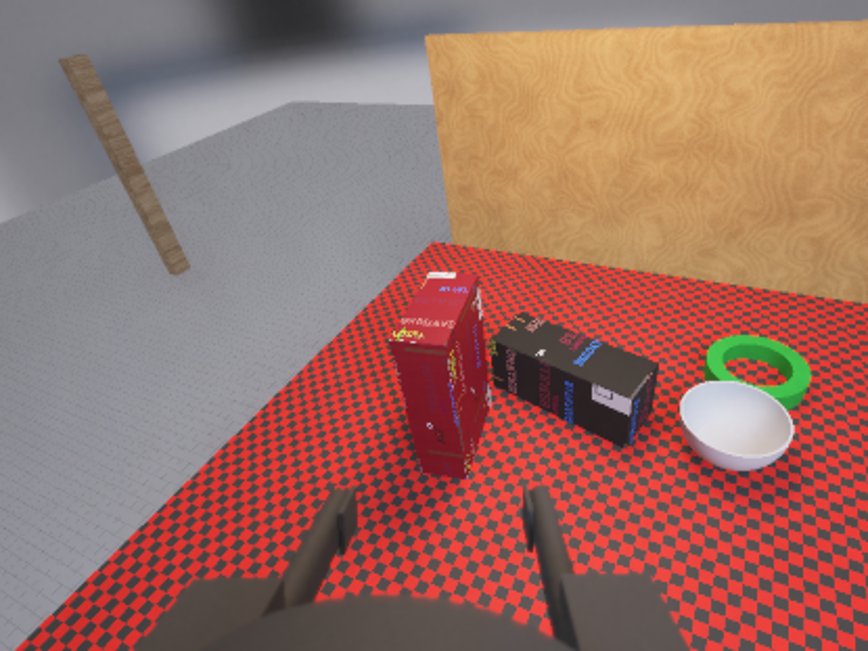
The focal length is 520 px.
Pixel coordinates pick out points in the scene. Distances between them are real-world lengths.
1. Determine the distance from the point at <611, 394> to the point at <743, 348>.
9 inches.
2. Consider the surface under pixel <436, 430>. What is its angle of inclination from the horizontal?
90°.
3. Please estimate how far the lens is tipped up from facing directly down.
54°.
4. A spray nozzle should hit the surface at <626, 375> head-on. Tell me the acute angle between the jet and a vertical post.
0°.
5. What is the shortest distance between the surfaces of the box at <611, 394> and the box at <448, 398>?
1 inch.
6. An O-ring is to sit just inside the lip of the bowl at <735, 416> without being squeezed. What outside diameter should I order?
4 inches.
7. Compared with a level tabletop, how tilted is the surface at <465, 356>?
90°.
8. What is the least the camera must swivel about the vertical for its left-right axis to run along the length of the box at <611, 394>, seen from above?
43°.
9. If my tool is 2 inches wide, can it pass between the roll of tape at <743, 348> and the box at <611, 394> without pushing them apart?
Yes.
